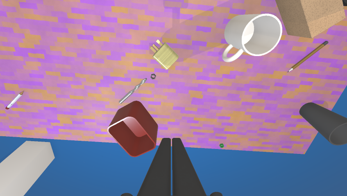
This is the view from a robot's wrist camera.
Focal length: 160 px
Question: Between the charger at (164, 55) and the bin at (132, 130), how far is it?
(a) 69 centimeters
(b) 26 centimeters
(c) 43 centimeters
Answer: (b)

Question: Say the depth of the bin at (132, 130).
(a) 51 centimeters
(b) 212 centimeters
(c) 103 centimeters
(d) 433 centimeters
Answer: (a)

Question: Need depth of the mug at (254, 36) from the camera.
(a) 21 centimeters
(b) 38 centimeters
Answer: (b)

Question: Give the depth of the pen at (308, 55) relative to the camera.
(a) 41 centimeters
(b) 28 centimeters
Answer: (a)

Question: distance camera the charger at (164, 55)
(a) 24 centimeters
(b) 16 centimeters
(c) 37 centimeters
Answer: (c)

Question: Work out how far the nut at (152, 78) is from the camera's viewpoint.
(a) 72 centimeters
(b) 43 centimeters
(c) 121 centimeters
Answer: (b)

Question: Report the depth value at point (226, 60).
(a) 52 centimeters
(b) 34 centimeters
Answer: (b)

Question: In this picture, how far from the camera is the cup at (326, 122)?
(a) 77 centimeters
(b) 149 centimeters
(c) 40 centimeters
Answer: (c)

